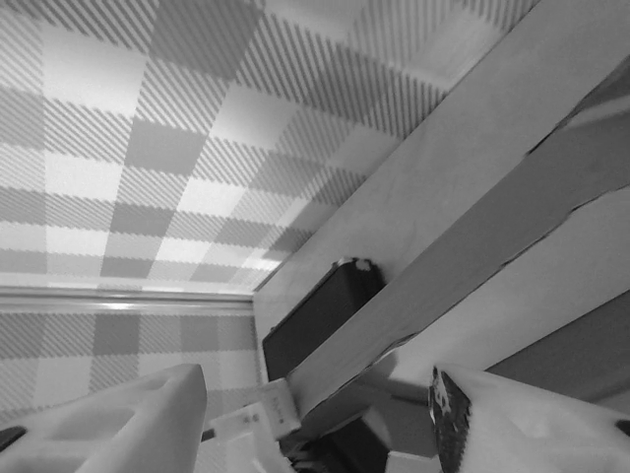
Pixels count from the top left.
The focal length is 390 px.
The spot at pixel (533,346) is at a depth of 32 cm.
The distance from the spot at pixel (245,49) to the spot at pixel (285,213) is 32 cm.
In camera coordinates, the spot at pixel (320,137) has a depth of 52 cm.
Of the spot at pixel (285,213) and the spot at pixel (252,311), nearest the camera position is the spot at pixel (285,213).
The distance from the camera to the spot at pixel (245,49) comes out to 39 cm.
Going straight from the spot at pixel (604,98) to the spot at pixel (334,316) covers 41 cm.
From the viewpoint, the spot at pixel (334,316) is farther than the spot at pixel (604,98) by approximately 37 cm.
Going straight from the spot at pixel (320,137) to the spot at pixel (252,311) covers 58 cm.
